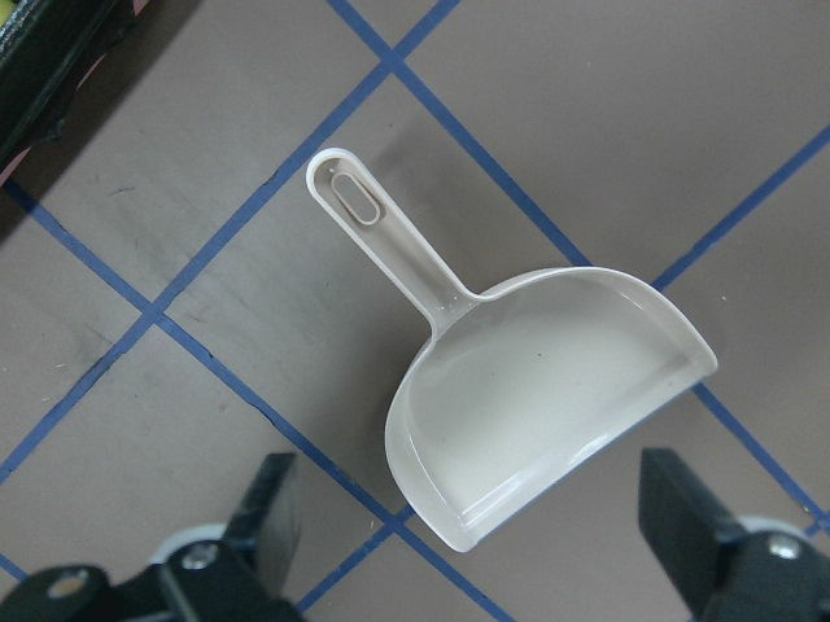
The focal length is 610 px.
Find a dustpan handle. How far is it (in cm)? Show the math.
Position in the image: (344, 187)
Opposite edges: (316, 155), (458, 316)
Span in pixels = √((458 - 316)² + (316 - 155)²) = 215 px
Actual span ≈ 14.1 cm
Depth = focal length · actual span / span in pixels = 610 · 14.1 / 215 = 40.0 cm
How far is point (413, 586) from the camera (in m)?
0.480
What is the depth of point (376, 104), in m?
0.401
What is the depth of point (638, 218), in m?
0.419
